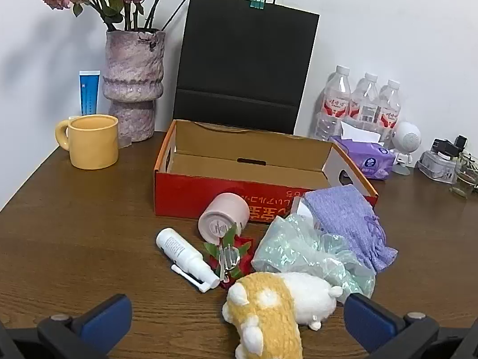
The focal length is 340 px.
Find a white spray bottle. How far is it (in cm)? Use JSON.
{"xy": [181, 252], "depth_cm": 37.9}
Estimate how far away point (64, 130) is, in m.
0.576
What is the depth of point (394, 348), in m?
0.076
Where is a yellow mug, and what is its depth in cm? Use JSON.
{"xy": [93, 141], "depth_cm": 53.4}
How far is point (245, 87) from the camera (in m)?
0.636
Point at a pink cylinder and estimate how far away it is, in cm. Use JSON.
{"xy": [224, 215], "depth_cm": 40.9}
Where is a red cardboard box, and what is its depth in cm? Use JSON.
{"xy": [197, 196], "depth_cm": 46.1}
